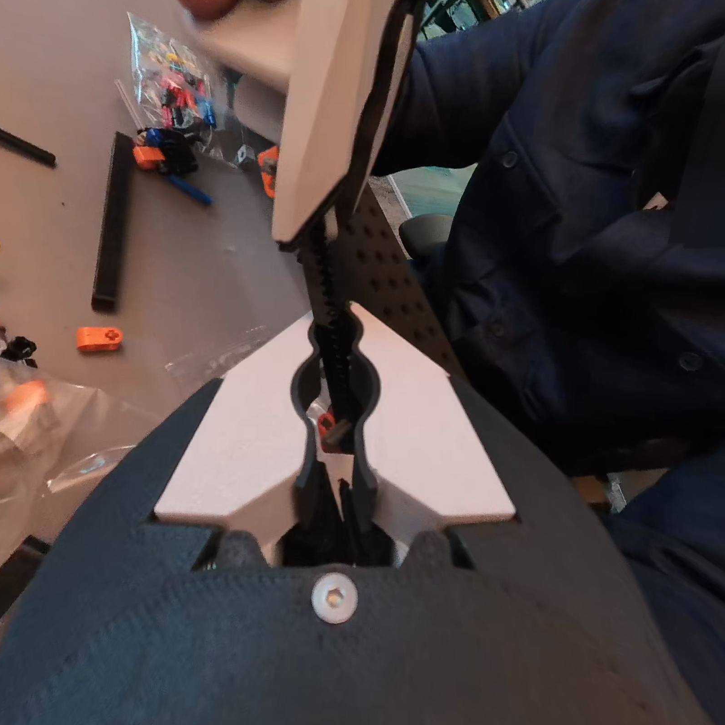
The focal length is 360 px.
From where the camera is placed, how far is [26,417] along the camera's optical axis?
0.107m

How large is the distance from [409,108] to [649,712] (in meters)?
0.423

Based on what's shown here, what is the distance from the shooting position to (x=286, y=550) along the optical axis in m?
0.110

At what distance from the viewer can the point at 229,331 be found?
0.187 metres

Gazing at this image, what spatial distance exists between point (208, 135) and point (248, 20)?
0.153 m

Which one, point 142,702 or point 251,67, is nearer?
point 142,702

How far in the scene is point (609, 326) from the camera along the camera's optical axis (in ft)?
1.051

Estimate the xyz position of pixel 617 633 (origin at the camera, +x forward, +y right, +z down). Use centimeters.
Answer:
(5.4, 3.4, 3.6)

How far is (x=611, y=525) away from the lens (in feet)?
0.948

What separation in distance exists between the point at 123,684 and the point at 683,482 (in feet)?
1.202

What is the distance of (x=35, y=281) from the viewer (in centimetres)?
13.6

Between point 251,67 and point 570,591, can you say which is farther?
point 251,67

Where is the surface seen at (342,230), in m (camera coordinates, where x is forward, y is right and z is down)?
(0.246, -0.015, -0.092)

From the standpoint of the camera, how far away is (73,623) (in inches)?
1.93

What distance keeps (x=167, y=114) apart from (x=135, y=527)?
24.0 cm

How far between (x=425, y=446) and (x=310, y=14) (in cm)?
10.3

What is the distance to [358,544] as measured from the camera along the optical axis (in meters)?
0.110

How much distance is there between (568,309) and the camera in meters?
0.345

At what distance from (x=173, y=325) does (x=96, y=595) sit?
13.7 centimetres

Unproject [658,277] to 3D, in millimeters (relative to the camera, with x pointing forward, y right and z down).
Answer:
(275, 211, -63)
